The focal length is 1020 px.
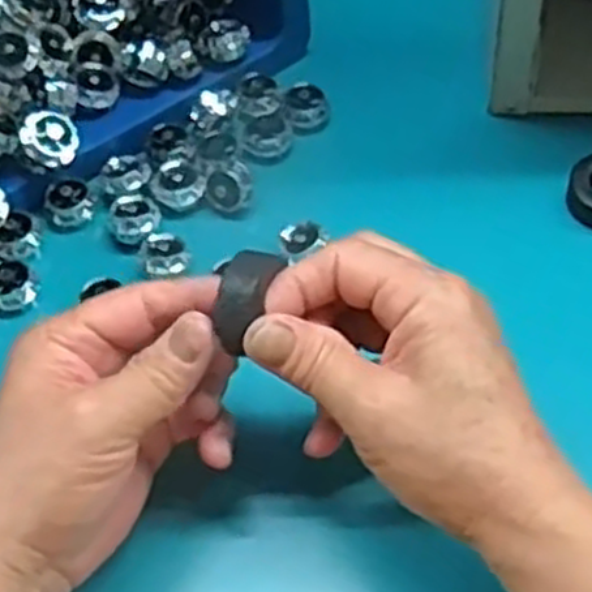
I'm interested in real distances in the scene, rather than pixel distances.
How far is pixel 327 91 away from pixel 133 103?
0.334 ft

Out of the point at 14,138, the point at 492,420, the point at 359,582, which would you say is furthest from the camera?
the point at 14,138

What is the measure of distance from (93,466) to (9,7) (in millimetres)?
272

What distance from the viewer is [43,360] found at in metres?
0.350

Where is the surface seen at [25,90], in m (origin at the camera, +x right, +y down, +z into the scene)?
(-0.131, -0.100, 0.496)

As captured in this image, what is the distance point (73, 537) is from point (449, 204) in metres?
0.251

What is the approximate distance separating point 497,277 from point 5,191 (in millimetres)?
237

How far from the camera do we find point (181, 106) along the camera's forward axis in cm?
52.0

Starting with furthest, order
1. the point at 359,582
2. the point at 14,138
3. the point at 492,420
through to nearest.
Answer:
the point at 14,138
the point at 359,582
the point at 492,420

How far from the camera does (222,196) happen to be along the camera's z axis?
490 mm

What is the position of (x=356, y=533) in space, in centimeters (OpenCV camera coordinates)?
(2.3, 9.2, 39.2)

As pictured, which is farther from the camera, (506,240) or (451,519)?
(506,240)

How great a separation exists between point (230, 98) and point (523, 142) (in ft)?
0.496

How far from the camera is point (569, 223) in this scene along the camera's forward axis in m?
0.488

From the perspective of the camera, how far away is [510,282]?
0.484 meters

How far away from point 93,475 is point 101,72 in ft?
0.828

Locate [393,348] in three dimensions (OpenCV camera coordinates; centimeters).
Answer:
(3.2, 1.8, 34.0)

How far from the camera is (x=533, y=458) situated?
0.321 m

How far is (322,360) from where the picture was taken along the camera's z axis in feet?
1.120

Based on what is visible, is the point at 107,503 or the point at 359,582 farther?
the point at 359,582

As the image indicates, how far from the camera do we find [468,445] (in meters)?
0.318

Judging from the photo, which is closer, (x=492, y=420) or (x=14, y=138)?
(x=492, y=420)

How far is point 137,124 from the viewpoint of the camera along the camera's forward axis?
20.18 inches
